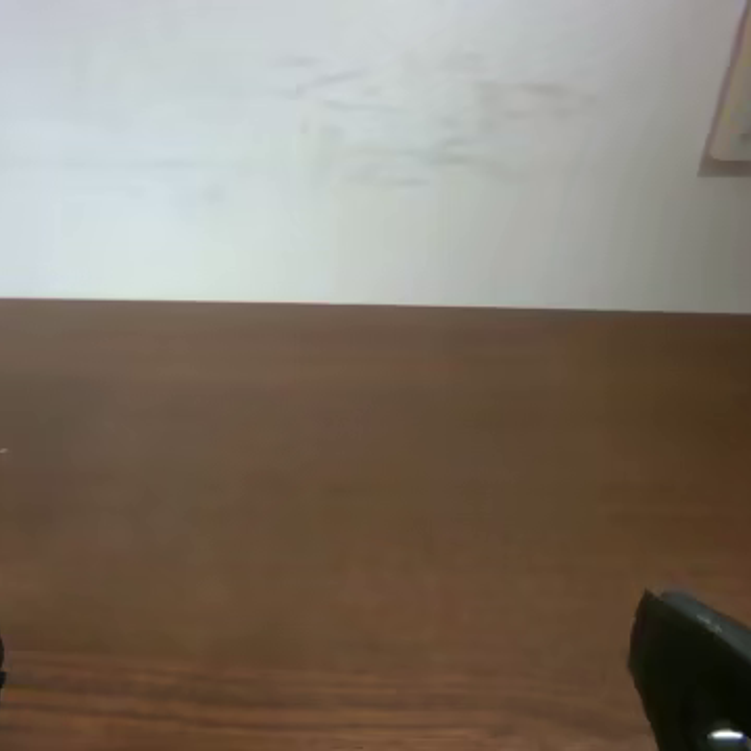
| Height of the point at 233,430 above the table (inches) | 0.0 |
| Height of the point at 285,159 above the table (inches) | 5.1 |
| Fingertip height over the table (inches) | 6.8 |
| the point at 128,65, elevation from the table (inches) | 7.9 |
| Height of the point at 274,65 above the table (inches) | 8.0 |
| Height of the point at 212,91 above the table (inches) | 7.2 |
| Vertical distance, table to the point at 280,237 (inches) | 2.4 |
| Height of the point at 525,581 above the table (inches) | 0.0 |
